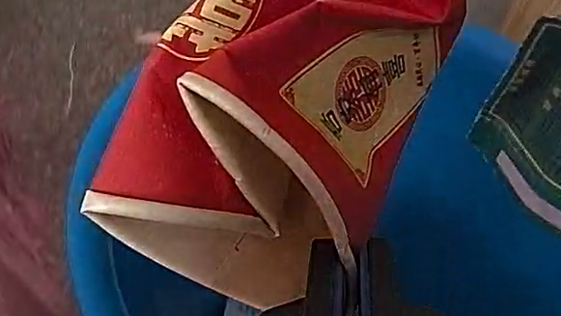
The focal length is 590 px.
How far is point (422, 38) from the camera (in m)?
0.124
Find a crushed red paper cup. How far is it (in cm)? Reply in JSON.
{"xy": [261, 131], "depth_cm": 9.5}
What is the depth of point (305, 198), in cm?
11.1
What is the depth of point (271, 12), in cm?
11.2
